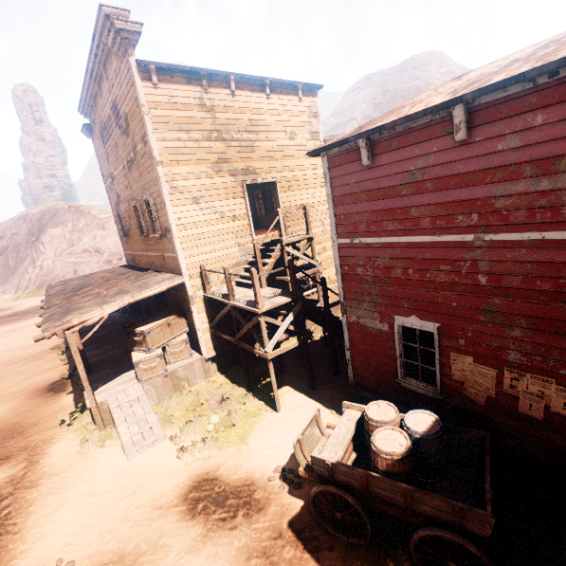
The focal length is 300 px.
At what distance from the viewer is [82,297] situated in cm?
1225

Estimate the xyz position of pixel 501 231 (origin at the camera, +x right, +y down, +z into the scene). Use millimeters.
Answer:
(3367, -793, 4720)

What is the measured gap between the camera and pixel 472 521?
4221 mm

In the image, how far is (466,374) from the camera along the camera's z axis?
5753 mm

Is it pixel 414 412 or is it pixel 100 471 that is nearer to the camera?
pixel 414 412

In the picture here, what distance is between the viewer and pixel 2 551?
6399mm

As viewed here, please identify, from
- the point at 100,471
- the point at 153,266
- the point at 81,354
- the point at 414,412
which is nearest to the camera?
the point at 414,412

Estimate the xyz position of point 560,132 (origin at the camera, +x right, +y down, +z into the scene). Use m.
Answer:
(3.56, -1.94, 3.92)

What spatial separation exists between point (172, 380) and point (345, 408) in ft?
23.1

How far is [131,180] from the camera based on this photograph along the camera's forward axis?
13.1 metres

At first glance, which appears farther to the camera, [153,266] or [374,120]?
[153,266]

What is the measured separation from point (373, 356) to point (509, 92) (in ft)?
18.4

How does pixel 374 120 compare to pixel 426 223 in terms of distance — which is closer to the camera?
pixel 426 223

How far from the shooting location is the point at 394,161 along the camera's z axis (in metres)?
5.73

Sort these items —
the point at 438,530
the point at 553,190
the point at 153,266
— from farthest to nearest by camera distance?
the point at 153,266, the point at 438,530, the point at 553,190

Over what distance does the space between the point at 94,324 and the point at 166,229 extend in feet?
38.2

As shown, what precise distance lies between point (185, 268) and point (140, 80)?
243 inches

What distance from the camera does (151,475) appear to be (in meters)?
7.73

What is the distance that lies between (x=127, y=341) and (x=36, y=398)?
4.22 metres

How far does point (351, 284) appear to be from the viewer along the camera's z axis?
743 cm

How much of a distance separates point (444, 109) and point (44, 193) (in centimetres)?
9150

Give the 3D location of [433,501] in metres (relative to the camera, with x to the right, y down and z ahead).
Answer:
(2.19, 3.17, 4.44)

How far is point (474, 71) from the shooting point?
19.0 feet
